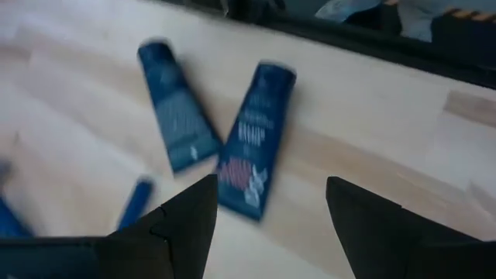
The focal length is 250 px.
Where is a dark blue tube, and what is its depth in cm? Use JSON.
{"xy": [246, 157], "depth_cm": 16.9}
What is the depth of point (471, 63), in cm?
15.8
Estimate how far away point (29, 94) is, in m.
0.310
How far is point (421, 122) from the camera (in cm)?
16.1
